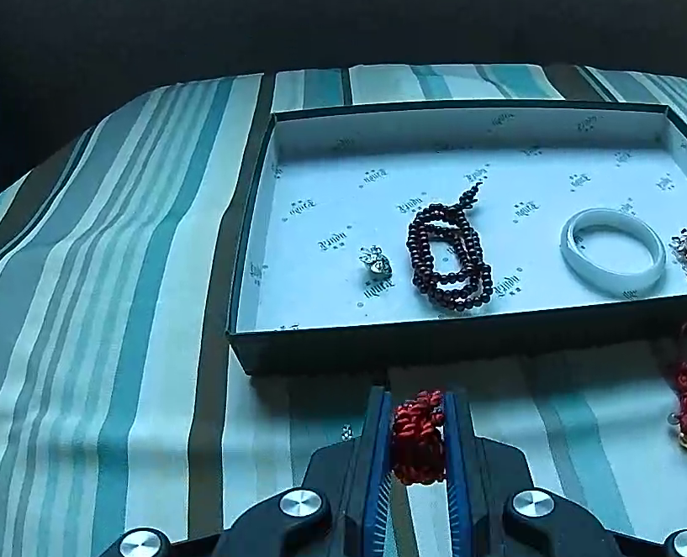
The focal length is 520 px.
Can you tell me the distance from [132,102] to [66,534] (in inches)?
19.44

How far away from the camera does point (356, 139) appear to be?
15.31 inches

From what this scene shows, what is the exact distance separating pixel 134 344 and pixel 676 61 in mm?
938

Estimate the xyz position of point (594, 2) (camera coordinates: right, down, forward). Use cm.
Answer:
(38.4, -44.5, 67.1)

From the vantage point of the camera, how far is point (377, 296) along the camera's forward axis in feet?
0.94

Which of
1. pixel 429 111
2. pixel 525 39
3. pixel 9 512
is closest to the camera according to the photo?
pixel 9 512

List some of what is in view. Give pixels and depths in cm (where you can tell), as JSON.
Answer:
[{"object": "cloth", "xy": [81, 324], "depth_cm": 29.6}, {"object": "small silver charm", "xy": [373, 266], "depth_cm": 29.1}, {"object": "white bangle", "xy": [612, 261]}, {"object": "dark bead bracelet", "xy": [450, 261]}, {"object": "red knotted cord ornament", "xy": [419, 437]}, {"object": "shallow dark-green tray", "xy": [486, 333], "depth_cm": 23.5}]

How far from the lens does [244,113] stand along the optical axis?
19.67 inches

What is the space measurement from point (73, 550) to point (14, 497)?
5.1 centimetres

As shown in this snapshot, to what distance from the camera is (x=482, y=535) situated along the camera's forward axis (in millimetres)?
70

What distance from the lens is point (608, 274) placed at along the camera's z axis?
267 mm

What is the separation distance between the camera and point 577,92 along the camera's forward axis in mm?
483

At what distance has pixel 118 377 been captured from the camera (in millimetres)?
267

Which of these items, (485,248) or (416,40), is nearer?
(485,248)

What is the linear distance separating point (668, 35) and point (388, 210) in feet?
2.41

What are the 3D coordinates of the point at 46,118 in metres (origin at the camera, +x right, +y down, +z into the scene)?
(-0.544, -0.283, 0.795)

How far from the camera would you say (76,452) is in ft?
0.77

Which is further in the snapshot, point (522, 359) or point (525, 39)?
point (525, 39)
